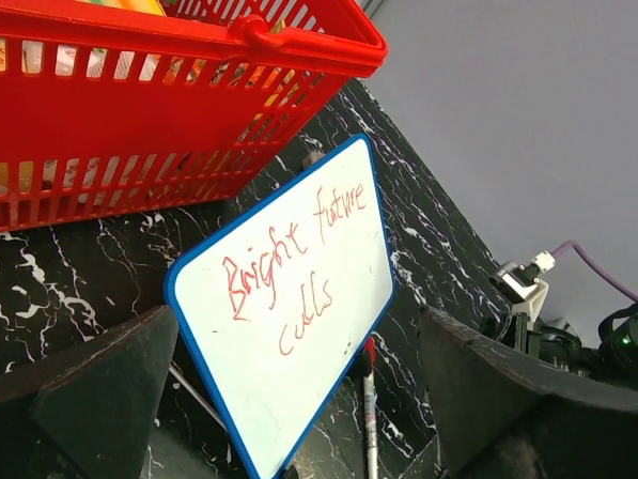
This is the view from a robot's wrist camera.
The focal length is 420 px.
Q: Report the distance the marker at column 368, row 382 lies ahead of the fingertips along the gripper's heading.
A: Something like 114 mm.
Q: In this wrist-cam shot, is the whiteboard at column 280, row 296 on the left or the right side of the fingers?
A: The whiteboard at column 280, row 296? left.
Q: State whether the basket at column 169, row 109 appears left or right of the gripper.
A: left
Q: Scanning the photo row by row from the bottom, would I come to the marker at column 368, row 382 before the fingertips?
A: Yes.
